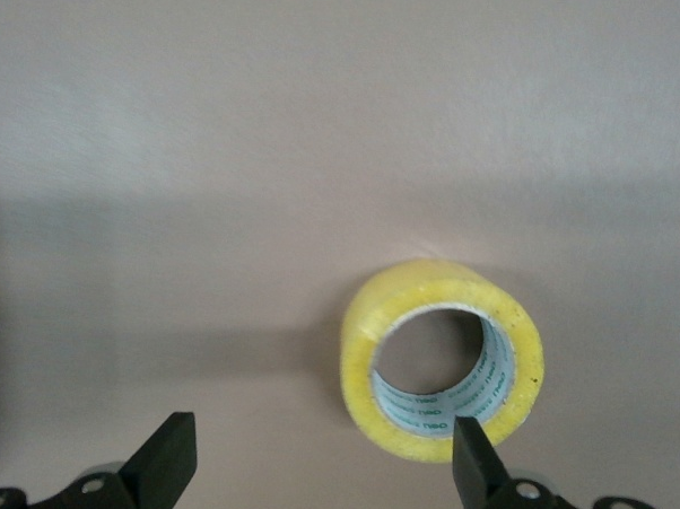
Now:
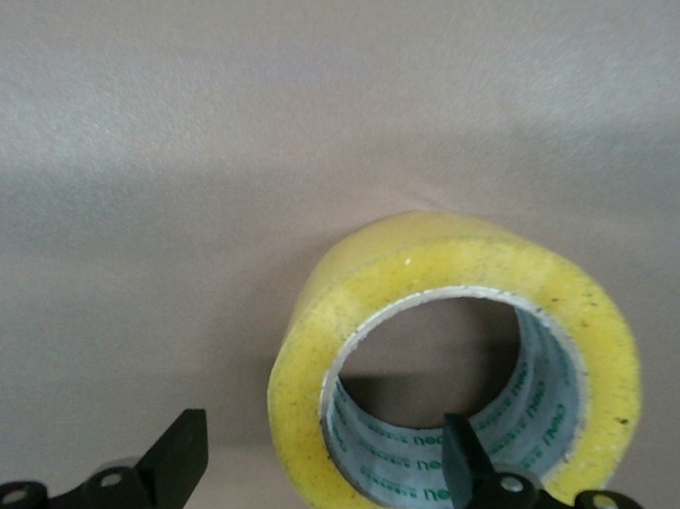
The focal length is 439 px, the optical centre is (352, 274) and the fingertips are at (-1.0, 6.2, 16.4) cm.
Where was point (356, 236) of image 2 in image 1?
[386, 273]
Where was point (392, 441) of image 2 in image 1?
[403, 399]
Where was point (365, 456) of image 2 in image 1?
[389, 403]
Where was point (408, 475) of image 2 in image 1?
[413, 416]
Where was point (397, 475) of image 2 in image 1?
[407, 415]
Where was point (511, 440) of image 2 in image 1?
[475, 397]
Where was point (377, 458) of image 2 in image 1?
[395, 406]
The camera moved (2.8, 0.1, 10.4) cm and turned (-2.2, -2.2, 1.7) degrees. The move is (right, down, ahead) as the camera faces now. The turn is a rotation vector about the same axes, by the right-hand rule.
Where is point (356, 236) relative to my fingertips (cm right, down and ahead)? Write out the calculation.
Same point in image 1: (386, 273)
Lens distortion: small
Corrected for the turn = (386, 273) rotated by (2.2, 2.2, -1.7) degrees = (403, 255)
Shift in x = 403 - 356 = 47 px
Pixels from centre = 403 - 352 = 51 px
Depth = (focal length * move right - pixels from centre * move ahead) / shift = (439 * 2.8 - 51 * 10.4) / 47 = (1229.2 - 530.4) / 47 = 698.8 / 47 = 14.9 cm
Right of the camera = (x - centre x) * depth / focal length = (356 - 352) * 14.9 / 439 = 0.1 cm
Down from the camera = (y - centre y) * depth / focal length = (236 - 274) * 14.9 / 439 = -1.3 cm
From the fingertips = (right, down, depth) - fingertips = (0.1, -1.3, 14.9) - (-1.0, 6.2, 16.4) = (1.1, -7.5, -1.5) cm
Between the fingers? no
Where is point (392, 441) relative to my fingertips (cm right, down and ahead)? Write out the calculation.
Same point in image 1: (403, 399)
Lens distortion: small
Corrected for the turn = (403, 399) rotated by (2.2, 2.2, -1.7) degrees = (423, 380)
Shift in y = 380 - 441 = -61 px
Pixels from centre = 380 - 274 = 106 px
Depth = (focal length * move down - pixels from centre * move ahead) / shift = (439 * 0.1 - 106 * 10.4) / (-61) = (43.9 - 1102.4) / (-61) = -1058.5 / (-61) = 17.4 cm
Right of the camera = (x - centre x) * depth / focal length = (392 - 352) * 17.4 / 439 = 1.6 cm
Down from the camera = (y - centre y) * depth / focal length = (441 - 274) * 17.4 / 439 = 6.6 cm
From the fingertips = (right, down, depth) - fingertips = (1.6, 6.6, 17.4) - (-1.0, 6.2, 16.4) = (2.6, 0.4, 1.0) cm
Between the fingers? maybe
